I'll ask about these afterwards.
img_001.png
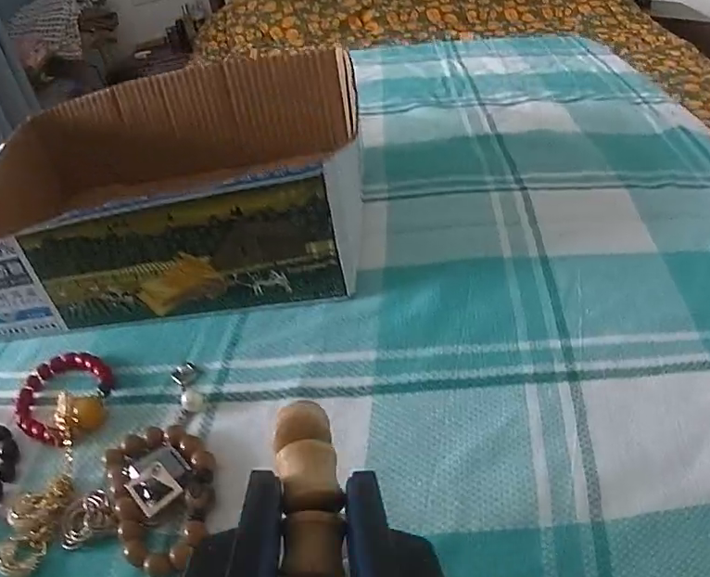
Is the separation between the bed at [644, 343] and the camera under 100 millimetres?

nope

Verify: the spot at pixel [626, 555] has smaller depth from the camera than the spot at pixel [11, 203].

yep

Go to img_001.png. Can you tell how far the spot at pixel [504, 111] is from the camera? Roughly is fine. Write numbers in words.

five hundred four millimetres

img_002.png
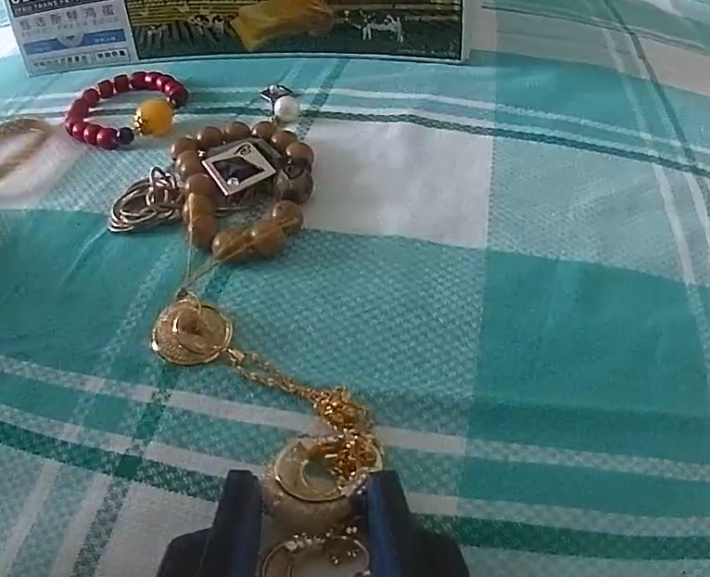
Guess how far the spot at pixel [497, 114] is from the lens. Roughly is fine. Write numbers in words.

two hundred forty-six millimetres

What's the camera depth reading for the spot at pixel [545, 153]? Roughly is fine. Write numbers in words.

two hundred twenty-five millimetres

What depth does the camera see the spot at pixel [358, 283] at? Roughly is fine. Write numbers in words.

one hundred seventy-two millimetres

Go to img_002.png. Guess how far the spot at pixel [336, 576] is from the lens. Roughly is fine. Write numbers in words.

one hundred eight millimetres

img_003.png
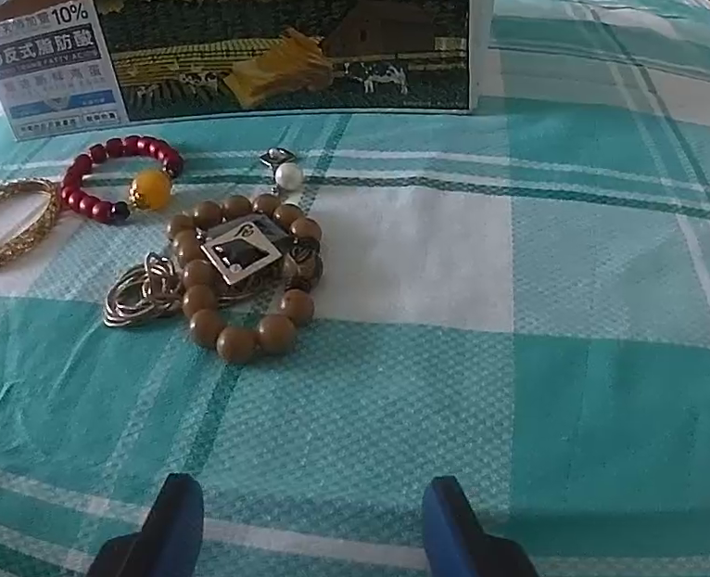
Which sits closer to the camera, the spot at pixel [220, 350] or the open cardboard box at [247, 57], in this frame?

the spot at pixel [220, 350]

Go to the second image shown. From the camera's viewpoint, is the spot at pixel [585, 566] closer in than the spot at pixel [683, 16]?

yep

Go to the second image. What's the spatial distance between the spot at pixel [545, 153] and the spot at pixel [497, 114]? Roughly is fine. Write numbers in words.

thirty-four millimetres

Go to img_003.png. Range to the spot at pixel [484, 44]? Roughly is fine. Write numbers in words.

two hundred sixty-one millimetres

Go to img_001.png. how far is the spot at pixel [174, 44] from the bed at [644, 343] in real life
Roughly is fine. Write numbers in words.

two thousand five hundred eighty millimetres

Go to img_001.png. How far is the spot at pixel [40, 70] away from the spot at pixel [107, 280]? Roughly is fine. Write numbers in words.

two thousand one hundred twelve millimetres

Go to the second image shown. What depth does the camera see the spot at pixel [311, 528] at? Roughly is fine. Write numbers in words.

one hundred fourteen millimetres

